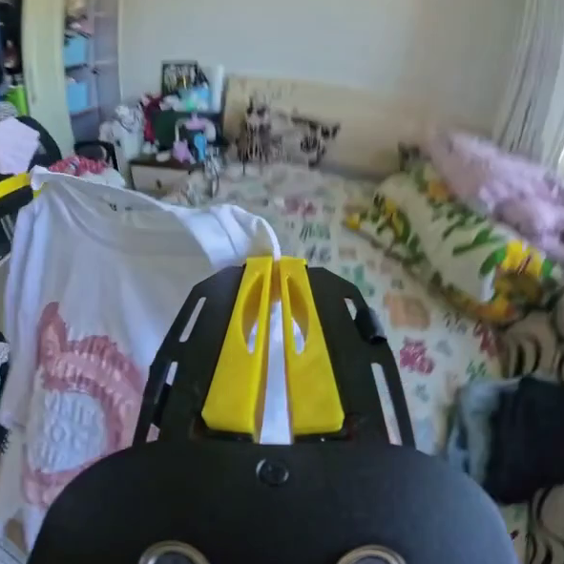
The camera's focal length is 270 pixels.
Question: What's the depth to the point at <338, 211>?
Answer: around 152.5 centimeters

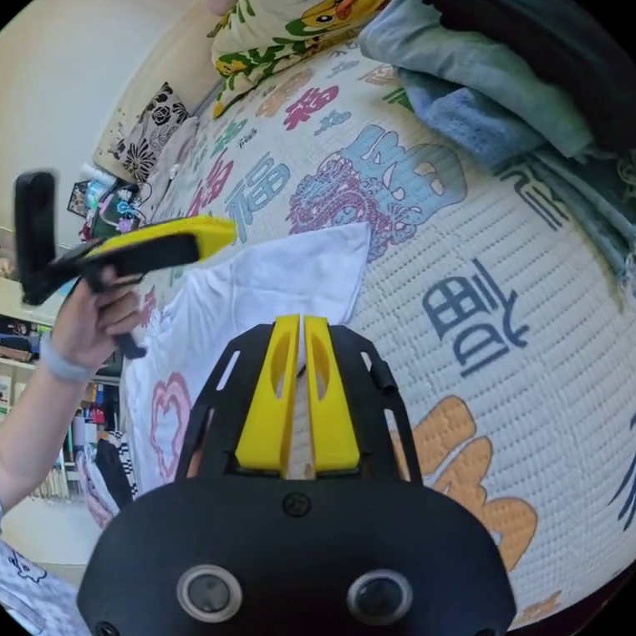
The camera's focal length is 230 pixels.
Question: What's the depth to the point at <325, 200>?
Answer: around 27.0 centimeters

